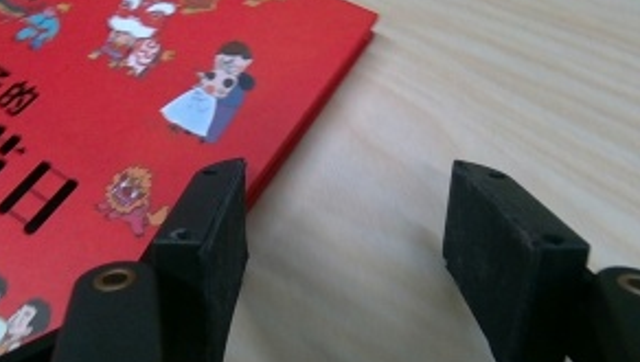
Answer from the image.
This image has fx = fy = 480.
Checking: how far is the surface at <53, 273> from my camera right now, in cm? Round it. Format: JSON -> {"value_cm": 8}
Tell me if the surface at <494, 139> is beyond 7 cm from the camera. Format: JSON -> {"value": true}
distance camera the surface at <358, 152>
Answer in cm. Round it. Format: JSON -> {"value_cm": 13}
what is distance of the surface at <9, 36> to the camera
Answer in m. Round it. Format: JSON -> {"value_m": 0.12}
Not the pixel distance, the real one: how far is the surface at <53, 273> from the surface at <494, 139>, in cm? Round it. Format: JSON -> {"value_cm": 11}
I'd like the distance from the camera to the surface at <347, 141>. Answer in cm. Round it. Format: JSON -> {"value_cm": 13}
